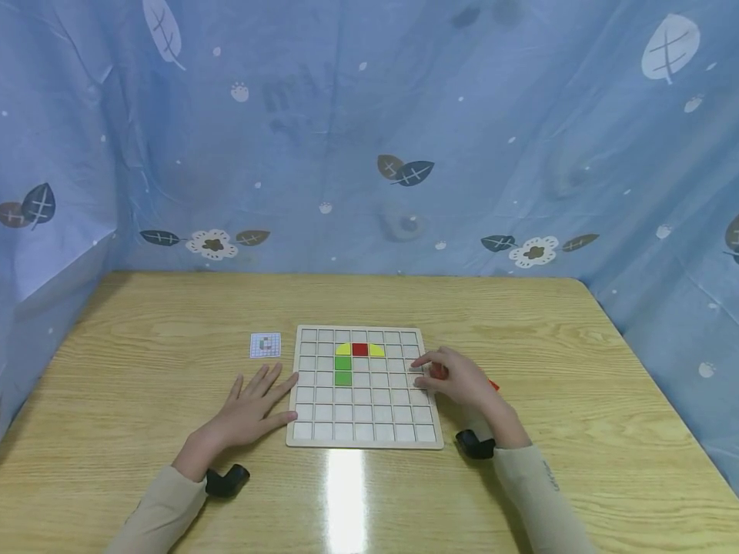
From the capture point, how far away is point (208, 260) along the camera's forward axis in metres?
0.685

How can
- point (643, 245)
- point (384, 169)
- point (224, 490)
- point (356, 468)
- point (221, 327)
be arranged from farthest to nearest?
1. point (643, 245)
2. point (221, 327)
3. point (384, 169)
4. point (356, 468)
5. point (224, 490)

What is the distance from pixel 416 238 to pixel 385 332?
202 mm

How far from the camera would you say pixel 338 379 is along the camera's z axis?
22.44 inches

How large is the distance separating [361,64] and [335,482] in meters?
0.580

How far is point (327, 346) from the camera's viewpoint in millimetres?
611

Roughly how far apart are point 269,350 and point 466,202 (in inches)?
17.04

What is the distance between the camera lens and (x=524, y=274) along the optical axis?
2.592 feet

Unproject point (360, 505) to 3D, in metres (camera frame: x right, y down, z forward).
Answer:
(-0.013, 0.321, 0.456)

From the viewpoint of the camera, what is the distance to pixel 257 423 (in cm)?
46.5

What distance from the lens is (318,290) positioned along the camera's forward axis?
2.317 feet

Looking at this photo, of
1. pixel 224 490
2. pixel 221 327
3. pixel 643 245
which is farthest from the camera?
pixel 643 245

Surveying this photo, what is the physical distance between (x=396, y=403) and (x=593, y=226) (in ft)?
1.694

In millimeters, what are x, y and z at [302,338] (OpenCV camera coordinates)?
(-118, 119, 619)

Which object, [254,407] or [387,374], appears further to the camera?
[387,374]

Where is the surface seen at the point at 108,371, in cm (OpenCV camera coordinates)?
(-41.6, 16.7, 53.4)

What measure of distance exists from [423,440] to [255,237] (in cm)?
45.9

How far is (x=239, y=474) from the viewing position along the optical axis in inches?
17.35

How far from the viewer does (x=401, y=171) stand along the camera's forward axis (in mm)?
566

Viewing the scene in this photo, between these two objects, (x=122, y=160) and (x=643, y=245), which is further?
(x=643, y=245)

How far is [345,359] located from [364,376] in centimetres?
4.4

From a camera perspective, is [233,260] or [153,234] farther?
[233,260]

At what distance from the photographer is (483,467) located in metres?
0.503
